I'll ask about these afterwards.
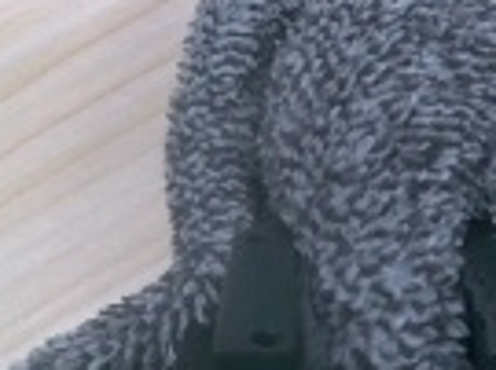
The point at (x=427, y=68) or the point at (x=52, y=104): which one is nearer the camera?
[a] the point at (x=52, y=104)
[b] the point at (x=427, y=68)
b
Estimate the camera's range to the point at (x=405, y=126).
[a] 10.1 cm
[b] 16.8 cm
a
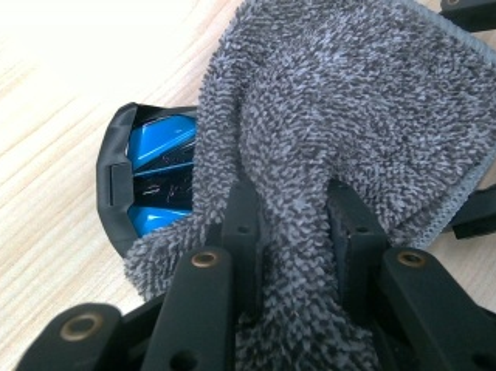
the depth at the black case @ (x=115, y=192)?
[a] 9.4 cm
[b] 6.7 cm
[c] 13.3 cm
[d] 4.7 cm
c
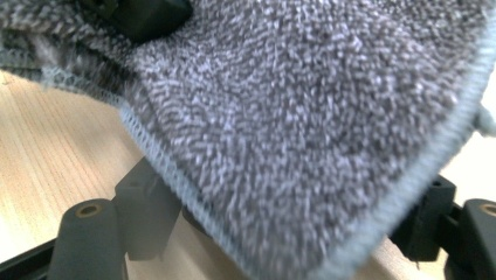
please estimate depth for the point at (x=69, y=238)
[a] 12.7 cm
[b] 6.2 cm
b
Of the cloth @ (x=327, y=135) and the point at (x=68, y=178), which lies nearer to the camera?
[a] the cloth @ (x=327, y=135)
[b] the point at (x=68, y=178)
a
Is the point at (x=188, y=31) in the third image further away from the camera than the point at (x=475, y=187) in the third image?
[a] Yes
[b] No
b
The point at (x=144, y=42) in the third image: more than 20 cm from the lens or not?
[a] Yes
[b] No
b
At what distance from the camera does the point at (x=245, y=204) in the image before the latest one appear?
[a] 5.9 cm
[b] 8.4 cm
b
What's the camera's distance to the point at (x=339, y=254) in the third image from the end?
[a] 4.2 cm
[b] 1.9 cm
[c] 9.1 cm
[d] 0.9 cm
c
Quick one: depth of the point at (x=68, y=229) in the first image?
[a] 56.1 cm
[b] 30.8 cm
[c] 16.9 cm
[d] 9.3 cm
c
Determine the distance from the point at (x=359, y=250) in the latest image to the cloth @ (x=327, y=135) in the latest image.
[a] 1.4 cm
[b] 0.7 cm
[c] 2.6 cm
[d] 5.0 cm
c
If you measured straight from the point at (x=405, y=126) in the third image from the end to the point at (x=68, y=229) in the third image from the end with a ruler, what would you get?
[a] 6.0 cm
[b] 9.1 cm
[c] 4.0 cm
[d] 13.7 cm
b
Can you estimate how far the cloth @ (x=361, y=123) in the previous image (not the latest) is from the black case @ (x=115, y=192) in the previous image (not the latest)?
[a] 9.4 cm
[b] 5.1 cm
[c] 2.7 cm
a
